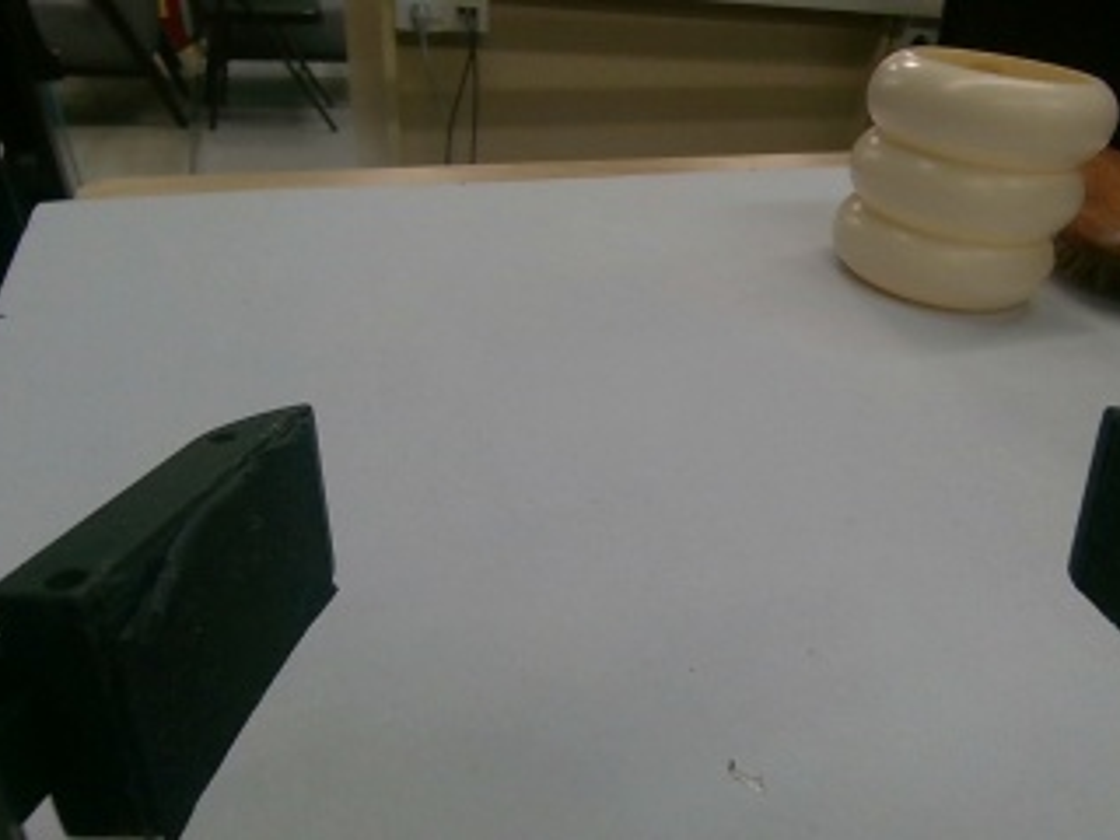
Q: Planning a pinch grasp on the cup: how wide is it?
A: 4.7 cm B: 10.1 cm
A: B
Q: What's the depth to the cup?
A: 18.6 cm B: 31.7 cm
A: B
